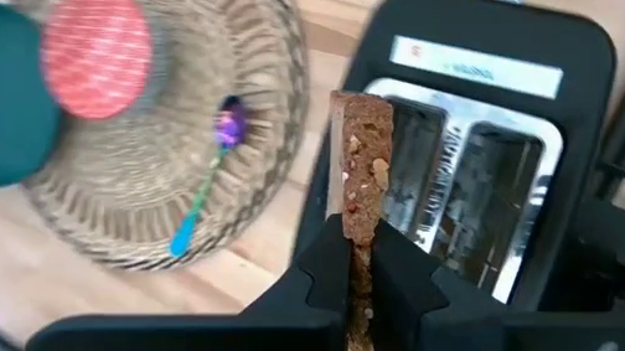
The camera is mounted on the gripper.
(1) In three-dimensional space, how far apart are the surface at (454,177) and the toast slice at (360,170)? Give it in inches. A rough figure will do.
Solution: 4
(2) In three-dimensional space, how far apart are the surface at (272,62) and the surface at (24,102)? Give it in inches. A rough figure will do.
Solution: 12
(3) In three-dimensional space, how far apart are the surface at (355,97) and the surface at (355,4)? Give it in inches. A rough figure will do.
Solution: 11
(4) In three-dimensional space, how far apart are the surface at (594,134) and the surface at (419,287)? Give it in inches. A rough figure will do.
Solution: 6
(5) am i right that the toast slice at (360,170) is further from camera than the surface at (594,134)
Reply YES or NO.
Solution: NO.
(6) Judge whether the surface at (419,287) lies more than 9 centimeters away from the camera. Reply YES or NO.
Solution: NO.
